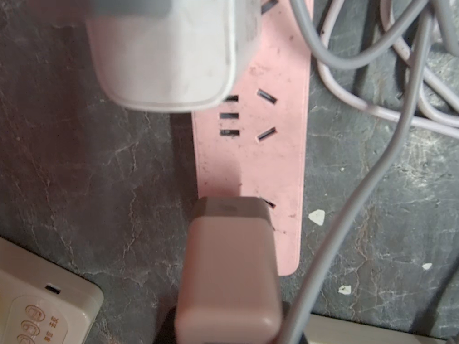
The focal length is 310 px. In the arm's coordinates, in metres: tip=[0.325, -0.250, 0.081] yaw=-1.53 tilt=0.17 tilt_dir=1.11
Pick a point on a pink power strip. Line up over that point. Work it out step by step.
Pink power strip: at (249, 136)
Spot straight below the gripper: (226, 319)
Offset right in the picture ~ 0.003 m
Offset up in the picture ~ 0.041 m
Picture right, in the arm's axes = (cos(yaw), sin(yaw)) = (cos(-1.53), sin(-1.53)) = (0.041, -0.999)
Picture up, in the arm's axes = (-sin(yaw), cos(yaw)) = (0.999, 0.041)
Move = offset right * picture right + offset up * picture up = 0.003 * (0.041, -0.999) + 0.041 * (0.999, 0.041) = (0.041, -0.001) m
Goal = tip + move = (0.325, -0.250) + (0.041, -0.001) = (0.366, -0.251) m
Distance to move = sqrt(0.041**2 + (-0.001)**2) = 0.041 m
Lined up to begin with (within 0.02 m)? 0.041 >= 0.02, so no
